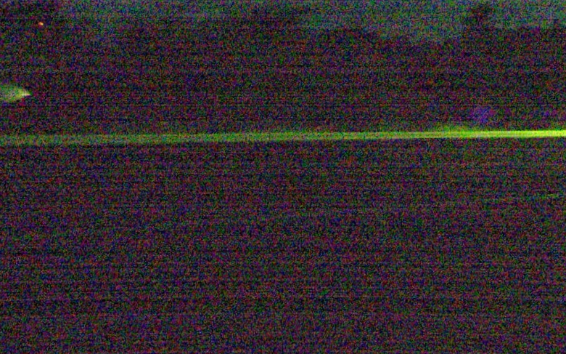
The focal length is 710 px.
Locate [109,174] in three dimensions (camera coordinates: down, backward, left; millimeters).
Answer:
(-51, -10148, 2434)

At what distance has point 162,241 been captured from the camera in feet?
24.4

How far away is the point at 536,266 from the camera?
21.3 ft

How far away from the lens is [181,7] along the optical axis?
106 ft

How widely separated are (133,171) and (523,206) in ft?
18.3

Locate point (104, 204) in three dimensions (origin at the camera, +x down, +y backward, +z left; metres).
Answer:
(0.35, -9.91, 2.43)

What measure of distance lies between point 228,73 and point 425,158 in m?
22.0

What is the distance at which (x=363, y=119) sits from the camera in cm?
3898

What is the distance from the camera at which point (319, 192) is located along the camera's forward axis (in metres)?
11.5

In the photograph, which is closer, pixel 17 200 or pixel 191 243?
pixel 191 243

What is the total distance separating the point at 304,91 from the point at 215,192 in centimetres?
2779

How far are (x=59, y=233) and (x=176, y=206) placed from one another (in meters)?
2.28

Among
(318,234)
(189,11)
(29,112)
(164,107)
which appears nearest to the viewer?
(318,234)

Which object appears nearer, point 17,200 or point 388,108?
point 17,200

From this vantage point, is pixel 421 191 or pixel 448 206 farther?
pixel 421 191

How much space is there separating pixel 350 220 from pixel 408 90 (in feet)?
106

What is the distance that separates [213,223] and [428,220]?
8.67 feet

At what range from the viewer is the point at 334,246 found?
722cm

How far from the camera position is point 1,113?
1137 inches

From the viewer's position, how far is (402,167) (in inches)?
502

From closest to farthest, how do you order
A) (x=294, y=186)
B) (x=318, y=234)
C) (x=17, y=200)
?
(x=318, y=234) < (x=17, y=200) < (x=294, y=186)

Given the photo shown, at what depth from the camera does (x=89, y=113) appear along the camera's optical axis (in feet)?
101

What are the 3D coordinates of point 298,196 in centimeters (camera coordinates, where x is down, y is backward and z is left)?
(28, -1086, -24)
